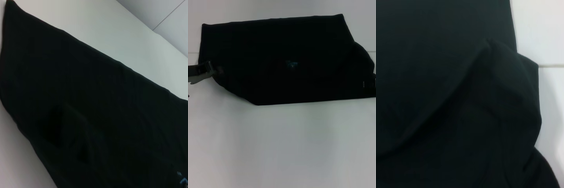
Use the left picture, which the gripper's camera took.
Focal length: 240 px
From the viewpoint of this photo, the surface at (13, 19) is 36 cm away.
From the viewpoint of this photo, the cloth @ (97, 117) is 35 cm away.
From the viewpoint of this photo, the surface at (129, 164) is 34 cm away.
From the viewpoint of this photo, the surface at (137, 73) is 54 cm away.
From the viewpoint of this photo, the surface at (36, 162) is 25 cm away.
